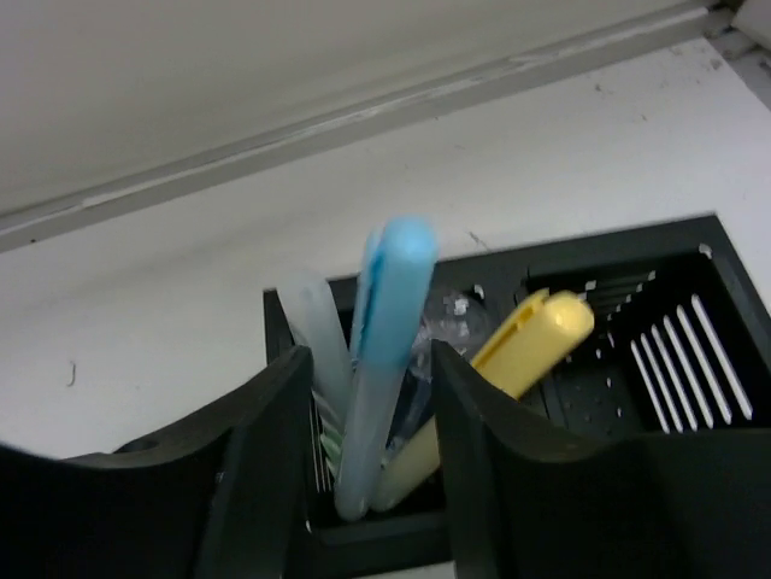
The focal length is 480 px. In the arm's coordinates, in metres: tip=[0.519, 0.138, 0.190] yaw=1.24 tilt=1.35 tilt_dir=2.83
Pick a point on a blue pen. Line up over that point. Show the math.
Blue pen: pixel (400, 268)
Where the gripper would land: (371, 354)
Error right in the picture ~ 0.012 m
Error up in the picture ~ 0.011 m
Picture right, in the arm's axes = (cos(yaw), sin(yaw)) = (cos(1.24), sin(1.24)) = (0.325, 0.946)
Picture up, in the arm's axes = (-sin(yaw), cos(yaw)) = (-0.946, 0.325)
Move = error right * picture right + error up * picture up = 0.012 * (0.325, 0.946) + 0.011 * (-0.946, 0.325) = (-0.007, 0.015) m
Target = tip + move = (0.519, 0.138) + (-0.007, 0.015) = (0.512, 0.153) m
Distance to move = sqrt((-0.007)**2 + 0.015**2) = 0.017 m
Lined up before the move (within 0.02 m)? 0.017 < 0.02, so yes
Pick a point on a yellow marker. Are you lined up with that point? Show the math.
Yellow marker: pixel (547, 326)
Where the gripper would land: (371, 354)
Error right in the picture ~ 0.052 m
Error up in the picture ~ 0.001 m
Picture right, in the arm's axes = (cos(yaw), sin(yaw)) = (cos(1.24), sin(1.24)) = (0.325, 0.946)
Picture up, in the arm's axes = (-sin(yaw), cos(yaw)) = (-0.946, 0.325)
Move = error right * picture right + error up * picture up = 0.052 * (0.325, 0.946) + 0.001 * (-0.946, 0.325) = (0.016, 0.050) m
Target = tip + move = (0.519, 0.138) + (0.016, 0.050) = (0.535, 0.188) m
Distance to move = sqrt(0.016**2 + 0.050**2) = 0.052 m
Lined up (within 0.02 m)? 0.052 >= 0.02, so no
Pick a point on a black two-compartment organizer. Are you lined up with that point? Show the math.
Black two-compartment organizer: pixel (672, 361)
Where the gripper would land: (371, 354)
Error right in the picture ~ 0.131 m
Error up in the picture ~ 0.022 m
Picture right, in the arm's axes = (cos(yaw), sin(yaw)) = (cos(1.24), sin(1.24)) = (0.325, 0.946)
Picture up, in the arm's axes = (-sin(yaw), cos(yaw)) = (-0.946, 0.325)
Move = error right * picture right + error up * picture up = 0.131 * (0.325, 0.946) + 0.022 * (-0.946, 0.325) = (0.022, 0.131) m
Target = tip + move = (0.519, 0.138) + (0.022, 0.131) = (0.541, 0.269) m
Distance to move = sqrt(0.022**2 + 0.131**2) = 0.133 m
Lined up (within 0.02 m)? 0.133 >= 0.02, so no
